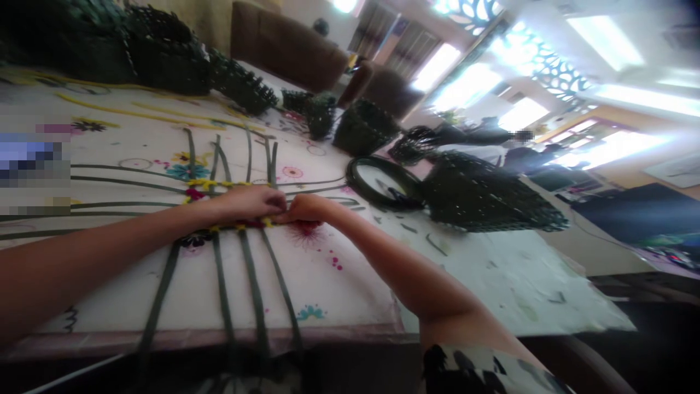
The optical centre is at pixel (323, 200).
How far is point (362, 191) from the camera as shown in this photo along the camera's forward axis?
1.518 ft

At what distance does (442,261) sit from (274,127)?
69.8 cm

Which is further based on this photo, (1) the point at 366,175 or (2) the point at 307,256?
(1) the point at 366,175

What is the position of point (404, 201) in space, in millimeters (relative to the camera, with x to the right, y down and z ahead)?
(237, 4, 497)

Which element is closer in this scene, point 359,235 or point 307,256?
point 359,235

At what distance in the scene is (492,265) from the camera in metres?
0.468

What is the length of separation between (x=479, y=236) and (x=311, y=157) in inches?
25.42

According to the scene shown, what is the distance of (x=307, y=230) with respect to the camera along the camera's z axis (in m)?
0.310

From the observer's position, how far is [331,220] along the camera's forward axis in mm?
248

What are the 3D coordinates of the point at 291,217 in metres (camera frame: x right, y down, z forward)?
(-0.056, 0.039, 0.296)

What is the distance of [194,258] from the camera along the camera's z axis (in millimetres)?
225

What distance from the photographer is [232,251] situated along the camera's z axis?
0.248m

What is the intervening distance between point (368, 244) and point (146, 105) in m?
0.621

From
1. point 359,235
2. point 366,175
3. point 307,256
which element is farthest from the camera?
point 366,175

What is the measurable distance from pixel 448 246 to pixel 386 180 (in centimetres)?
30.3

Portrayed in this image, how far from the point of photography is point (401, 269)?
0.684 ft

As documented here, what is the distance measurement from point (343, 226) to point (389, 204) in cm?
28.7

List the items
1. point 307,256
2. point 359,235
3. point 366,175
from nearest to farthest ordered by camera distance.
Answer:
point 359,235 → point 307,256 → point 366,175

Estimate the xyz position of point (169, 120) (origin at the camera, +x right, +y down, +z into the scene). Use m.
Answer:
(-0.355, -0.244, 0.391)

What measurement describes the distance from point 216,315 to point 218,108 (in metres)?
0.645

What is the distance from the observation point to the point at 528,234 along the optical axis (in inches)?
29.57

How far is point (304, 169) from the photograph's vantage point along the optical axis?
0.449 metres
